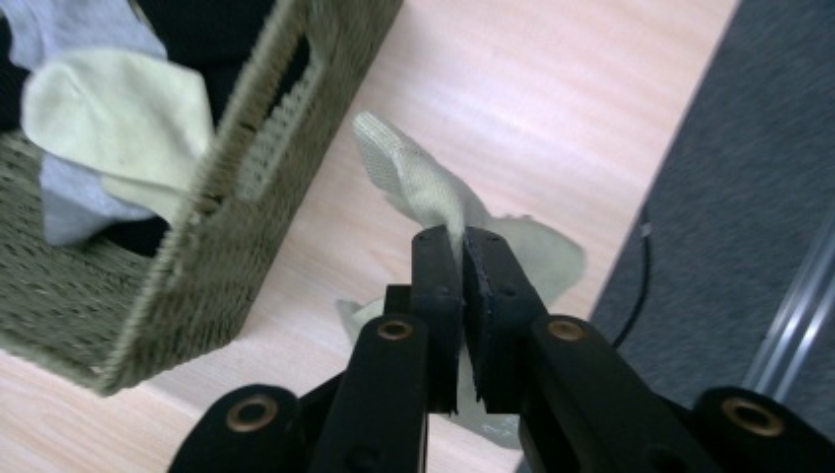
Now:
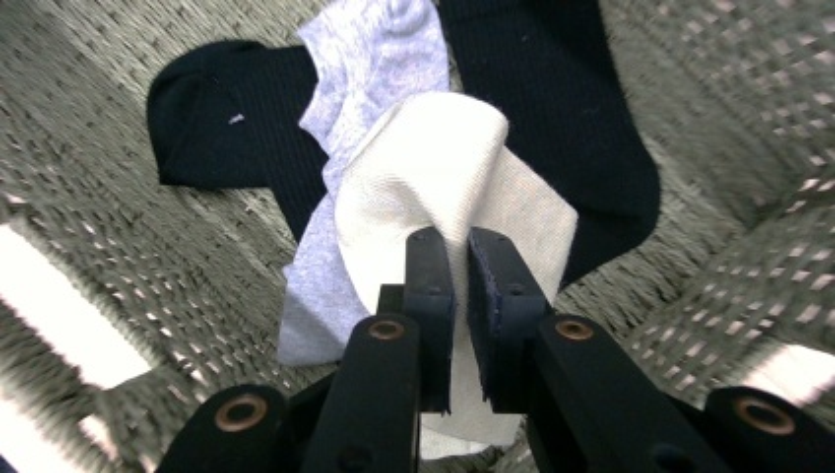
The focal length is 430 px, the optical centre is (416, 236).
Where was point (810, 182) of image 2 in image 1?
out of view
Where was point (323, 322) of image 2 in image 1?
[75, 201]
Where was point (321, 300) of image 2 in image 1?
[69, 185]
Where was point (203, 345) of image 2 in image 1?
out of view
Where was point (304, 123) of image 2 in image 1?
[16, 61]
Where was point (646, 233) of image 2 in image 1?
[303, 64]
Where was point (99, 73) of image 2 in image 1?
out of view
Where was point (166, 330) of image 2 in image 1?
out of view
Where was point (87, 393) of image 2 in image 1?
out of view
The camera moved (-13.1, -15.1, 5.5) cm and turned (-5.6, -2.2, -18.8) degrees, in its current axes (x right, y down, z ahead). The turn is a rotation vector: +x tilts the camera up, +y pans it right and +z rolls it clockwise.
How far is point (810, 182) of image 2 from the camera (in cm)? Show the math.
In image 1: out of view, so can't triangulate
Depth ~ 19.2 cm
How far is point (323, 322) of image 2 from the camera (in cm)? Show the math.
In image 1: (75, 201)
Lens distortion: small
Without the rotation = (75, 201) rotated by (5.6, 2.2, 18.8) degrees = (129, 55)
Disparity in y = 55 - 322 = -267 px
Pixels from centre = 55 - 236 = -181 px
Depth = (focal length * move down - pixels from centre * move ahead) / disparity = (430 * (-15.1) - (-181) * 5.5) / (-267) = (-6493 - (-995.5)) / (-267) = -5497.5 / (-267) = 20.6 cm
